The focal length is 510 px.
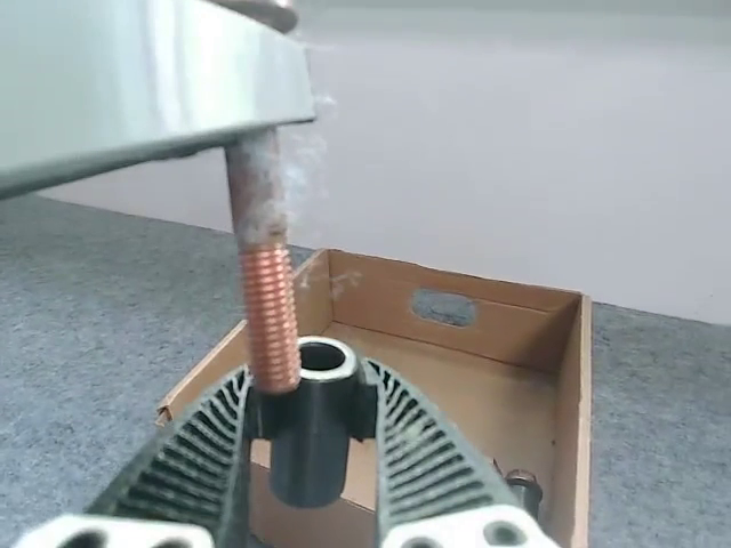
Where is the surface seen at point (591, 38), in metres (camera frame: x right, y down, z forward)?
(0.150, -0.163, 0.358)

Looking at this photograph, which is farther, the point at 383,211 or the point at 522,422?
the point at 383,211

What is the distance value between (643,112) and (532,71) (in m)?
0.083

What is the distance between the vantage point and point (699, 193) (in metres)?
0.377

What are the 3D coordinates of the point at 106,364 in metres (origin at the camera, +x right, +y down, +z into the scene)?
(-0.195, 0.066, 0.379)

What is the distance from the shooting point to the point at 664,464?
0.297 m

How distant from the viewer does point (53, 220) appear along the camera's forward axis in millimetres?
624

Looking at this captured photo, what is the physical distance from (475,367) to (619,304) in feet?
0.528

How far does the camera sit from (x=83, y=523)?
72 mm

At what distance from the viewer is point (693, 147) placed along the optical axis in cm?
36.5

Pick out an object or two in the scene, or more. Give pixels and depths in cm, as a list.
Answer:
- black sleeve (310,440): 11.0 cm

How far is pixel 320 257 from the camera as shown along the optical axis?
13.79 inches

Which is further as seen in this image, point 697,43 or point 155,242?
point 155,242

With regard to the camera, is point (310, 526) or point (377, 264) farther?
point (377, 264)

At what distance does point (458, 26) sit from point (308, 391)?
0.358m

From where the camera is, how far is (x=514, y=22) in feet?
1.215

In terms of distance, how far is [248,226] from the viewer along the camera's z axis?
9.2 cm

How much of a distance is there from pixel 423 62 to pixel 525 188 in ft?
0.429
